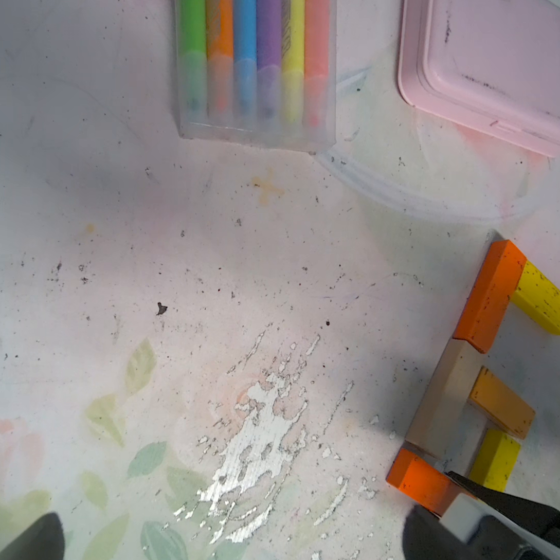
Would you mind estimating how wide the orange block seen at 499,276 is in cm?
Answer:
3.3
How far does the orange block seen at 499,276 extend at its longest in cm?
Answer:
8.8
